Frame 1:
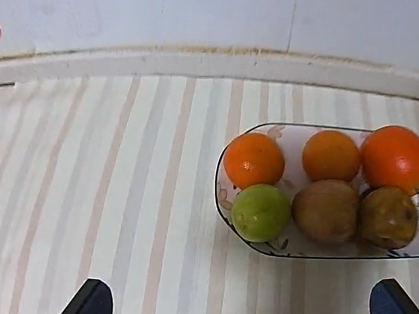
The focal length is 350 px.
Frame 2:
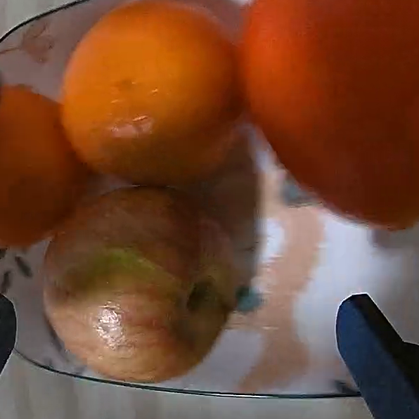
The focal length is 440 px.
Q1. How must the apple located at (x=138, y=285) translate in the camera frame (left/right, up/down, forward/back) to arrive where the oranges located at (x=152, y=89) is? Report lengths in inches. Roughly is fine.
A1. right 0, up 2 and forward 0

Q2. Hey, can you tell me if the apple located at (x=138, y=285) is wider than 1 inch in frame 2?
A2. yes

